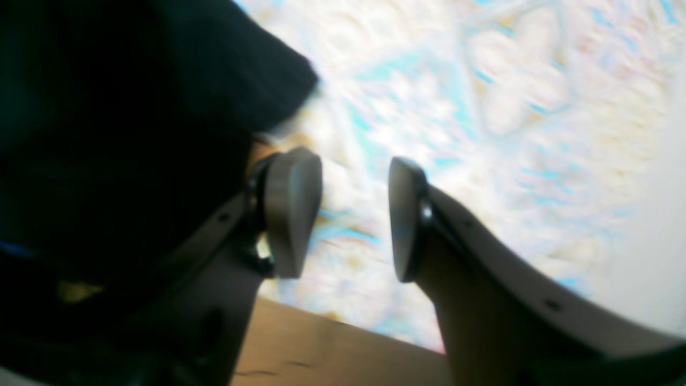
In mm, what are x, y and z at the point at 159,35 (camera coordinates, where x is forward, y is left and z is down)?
(163, 102, -88)

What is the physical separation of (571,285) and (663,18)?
0.758 feet

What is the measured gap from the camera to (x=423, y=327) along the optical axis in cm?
23.3

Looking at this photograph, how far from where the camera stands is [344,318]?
0.727ft

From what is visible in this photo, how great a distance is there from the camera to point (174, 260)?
0.220 ft

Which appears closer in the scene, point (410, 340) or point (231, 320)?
point (231, 320)

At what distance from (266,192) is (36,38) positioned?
176mm

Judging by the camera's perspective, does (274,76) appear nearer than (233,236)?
No

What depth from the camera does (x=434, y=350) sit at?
0.24 meters

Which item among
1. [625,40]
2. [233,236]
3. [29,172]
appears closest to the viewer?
[233,236]

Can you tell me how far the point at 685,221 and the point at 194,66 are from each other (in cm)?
43.6

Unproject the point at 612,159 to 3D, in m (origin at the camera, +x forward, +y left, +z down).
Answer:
(0.240, -0.223, -0.028)

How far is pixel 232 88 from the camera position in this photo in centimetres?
17.5

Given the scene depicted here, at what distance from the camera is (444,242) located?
0.08m

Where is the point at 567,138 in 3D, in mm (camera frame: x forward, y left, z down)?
(227, -175, -43)

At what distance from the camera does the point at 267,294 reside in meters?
0.21

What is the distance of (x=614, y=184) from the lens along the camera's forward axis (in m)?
0.25

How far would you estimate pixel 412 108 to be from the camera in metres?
0.20

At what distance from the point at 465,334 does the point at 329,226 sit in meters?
0.14

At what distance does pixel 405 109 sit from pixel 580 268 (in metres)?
0.21

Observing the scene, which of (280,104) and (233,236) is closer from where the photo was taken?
(233,236)

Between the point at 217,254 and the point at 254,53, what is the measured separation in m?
0.14

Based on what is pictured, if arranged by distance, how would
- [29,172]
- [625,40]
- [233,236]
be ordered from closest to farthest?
[233,236] < [29,172] < [625,40]
